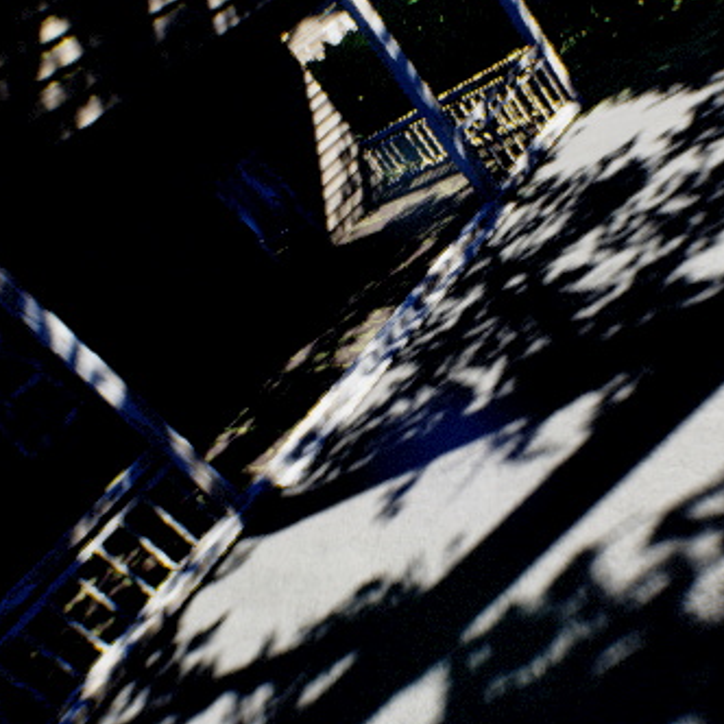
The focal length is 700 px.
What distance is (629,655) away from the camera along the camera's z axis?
10.6ft

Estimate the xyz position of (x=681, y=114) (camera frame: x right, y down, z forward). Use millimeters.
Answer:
(3641, -2824, 7408)

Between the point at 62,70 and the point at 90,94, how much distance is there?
0.28m

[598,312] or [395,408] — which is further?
[395,408]

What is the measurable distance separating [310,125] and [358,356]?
23.4 ft

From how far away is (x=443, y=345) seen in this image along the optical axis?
23.0 ft

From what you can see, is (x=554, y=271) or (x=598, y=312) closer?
(x=598, y=312)

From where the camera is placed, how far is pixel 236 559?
258 inches

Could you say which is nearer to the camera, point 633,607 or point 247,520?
point 633,607

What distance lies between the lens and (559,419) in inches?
191

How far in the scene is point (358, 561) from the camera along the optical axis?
5241mm

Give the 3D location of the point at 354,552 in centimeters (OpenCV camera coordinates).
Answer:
(-3, 139, 536)

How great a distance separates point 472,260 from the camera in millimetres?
8282

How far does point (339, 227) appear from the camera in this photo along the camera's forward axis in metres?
13.5

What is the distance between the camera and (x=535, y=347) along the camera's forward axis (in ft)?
19.0

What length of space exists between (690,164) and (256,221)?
44.5ft

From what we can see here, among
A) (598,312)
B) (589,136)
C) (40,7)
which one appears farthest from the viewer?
(589,136)

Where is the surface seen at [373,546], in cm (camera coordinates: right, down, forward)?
(11, 132, 525)

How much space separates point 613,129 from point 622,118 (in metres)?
0.25

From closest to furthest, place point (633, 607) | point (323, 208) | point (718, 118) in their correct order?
point (633, 607)
point (718, 118)
point (323, 208)

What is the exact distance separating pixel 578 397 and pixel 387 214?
8228mm

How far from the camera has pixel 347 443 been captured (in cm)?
680

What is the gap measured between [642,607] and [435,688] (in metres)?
1.23
